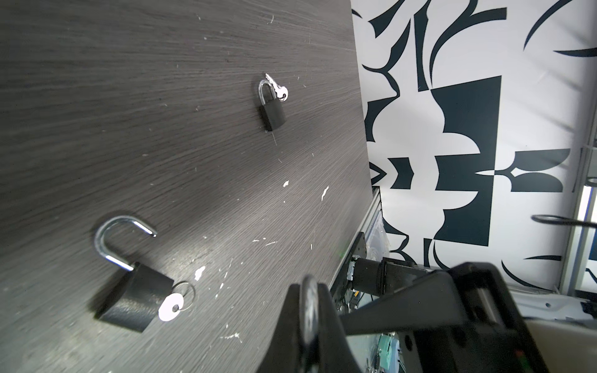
line length the spot at (393, 134) to the loose key at (279, 89) - 45.5 cm.
depth at the loose key at (279, 89) - 26.2 cm.
range to the spot at (350, 51) - 48.2 cm.
the spot at (471, 94) z-depth - 49.3 cm.
3D dist the spot at (288, 205) to the spot at (118, 278) - 18.0 cm.
point-to-point distance the spot at (471, 94)–the spot at (350, 51) - 30.3 cm.
which farther the spot at (393, 134) vs the spot at (118, 278) - The spot at (393, 134).
